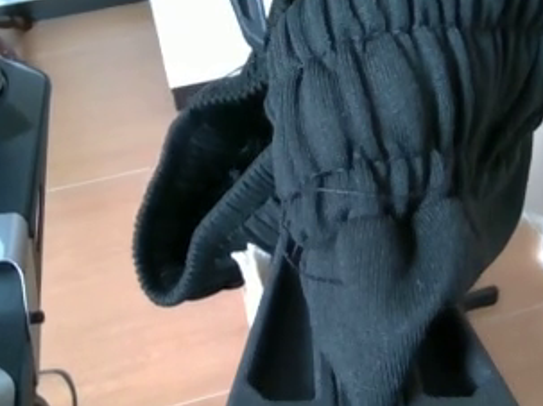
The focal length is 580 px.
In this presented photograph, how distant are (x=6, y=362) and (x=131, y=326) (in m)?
1.12

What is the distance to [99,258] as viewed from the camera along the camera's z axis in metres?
1.68

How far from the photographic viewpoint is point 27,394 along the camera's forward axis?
41.7 centimetres

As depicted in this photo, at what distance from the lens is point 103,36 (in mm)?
2578

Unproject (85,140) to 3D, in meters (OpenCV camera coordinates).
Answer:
(-0.657, -0.217, 2.075)

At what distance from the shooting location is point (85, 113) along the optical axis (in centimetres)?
218.8

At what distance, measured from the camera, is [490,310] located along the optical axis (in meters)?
1.45

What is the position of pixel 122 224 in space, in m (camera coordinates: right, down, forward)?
(-0.451, 0.068, 1.765)

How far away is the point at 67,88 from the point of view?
2.30 m

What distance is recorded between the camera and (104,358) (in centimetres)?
144.9

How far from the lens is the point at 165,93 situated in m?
2.24

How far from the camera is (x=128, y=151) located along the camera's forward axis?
2.02 metres

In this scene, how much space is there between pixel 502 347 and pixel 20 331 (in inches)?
48.29

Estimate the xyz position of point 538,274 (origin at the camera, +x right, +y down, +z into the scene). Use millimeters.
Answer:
(722, 194, 1519)
